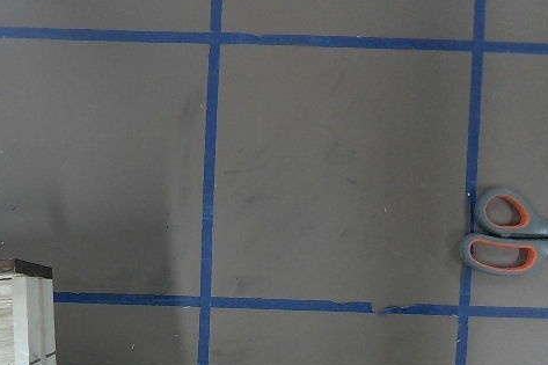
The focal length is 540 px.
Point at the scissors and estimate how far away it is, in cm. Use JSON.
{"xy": [527, 235], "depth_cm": 49.2}
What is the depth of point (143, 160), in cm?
49.0
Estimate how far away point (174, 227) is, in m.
0.493
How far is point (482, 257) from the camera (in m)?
0.493
